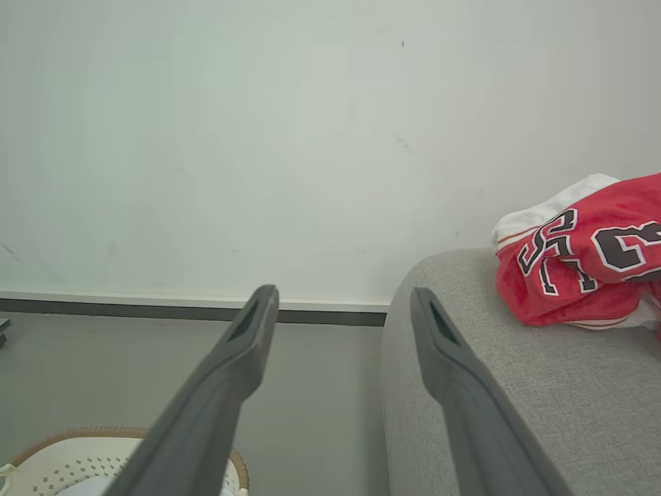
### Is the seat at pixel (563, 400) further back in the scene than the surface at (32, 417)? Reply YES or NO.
NO

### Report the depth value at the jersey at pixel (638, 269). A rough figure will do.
around 23cm

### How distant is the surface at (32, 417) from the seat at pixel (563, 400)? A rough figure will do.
around 80cm

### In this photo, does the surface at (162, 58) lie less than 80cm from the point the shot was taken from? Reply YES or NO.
YES

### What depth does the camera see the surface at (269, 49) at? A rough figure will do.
around 55cm

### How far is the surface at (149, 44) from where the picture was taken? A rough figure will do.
around 56cm

